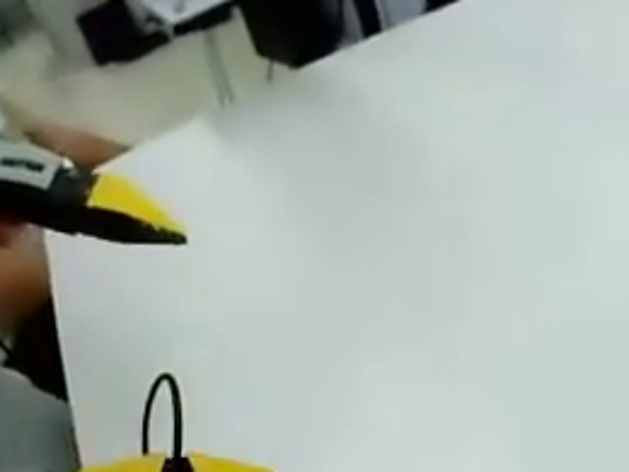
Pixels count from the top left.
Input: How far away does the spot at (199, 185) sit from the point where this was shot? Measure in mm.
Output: Approx. 427 millimeters.
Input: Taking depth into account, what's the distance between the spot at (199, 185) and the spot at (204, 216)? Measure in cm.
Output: Approx. 4.9 centimeters.
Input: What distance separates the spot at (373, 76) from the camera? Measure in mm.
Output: Approx. 514 millimeters.
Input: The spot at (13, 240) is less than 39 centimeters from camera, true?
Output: Yes.
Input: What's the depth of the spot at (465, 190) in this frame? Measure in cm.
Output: Approx. 34.7 centimeters.
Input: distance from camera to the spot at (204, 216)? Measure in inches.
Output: Approx. 15.3 inches.
